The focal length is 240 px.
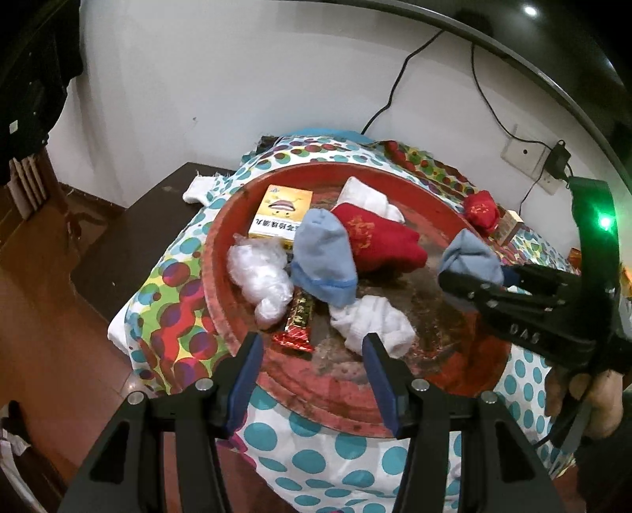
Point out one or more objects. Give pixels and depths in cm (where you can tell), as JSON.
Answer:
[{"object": "wall socket", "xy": [525, 153]}, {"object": "dark low table", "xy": [130, 228], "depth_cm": 42.7}, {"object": "round red tray", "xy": [215, 276], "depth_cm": 17.6}, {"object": "yellow box", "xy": [281, 212], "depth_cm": 23.5}, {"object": "white plastic wad", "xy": [261, 276], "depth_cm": 17.8}, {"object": "red-gold snack bar", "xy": [296, 324], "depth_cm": 17.8}]

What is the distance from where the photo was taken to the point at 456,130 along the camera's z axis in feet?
1.143

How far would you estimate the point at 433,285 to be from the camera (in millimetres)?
250

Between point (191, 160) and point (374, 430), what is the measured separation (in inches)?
30.72

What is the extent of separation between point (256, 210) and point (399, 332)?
0.192m

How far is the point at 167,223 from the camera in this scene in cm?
44.9

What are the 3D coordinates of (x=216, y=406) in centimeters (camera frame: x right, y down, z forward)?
(-3.0, 4.3, 6.5)

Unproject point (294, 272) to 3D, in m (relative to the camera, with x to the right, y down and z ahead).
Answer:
(-0.015, 0.000, 0.204)

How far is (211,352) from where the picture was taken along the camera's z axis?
0.172 m

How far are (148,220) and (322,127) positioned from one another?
43.3 cm

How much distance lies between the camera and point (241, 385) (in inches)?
3.04

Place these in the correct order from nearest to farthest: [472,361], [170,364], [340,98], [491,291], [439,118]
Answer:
1. [491,291]
2. [170,364]
3. [472,361]
4. [439,118]
5. [340,98]

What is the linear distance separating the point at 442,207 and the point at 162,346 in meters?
0.369

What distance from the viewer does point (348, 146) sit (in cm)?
38.7

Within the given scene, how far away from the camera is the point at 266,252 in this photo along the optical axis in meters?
0.192

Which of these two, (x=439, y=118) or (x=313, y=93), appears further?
(x=313, y=93)

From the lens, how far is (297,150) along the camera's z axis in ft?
1.183

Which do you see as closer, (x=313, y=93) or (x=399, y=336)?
(x=399, y=336)
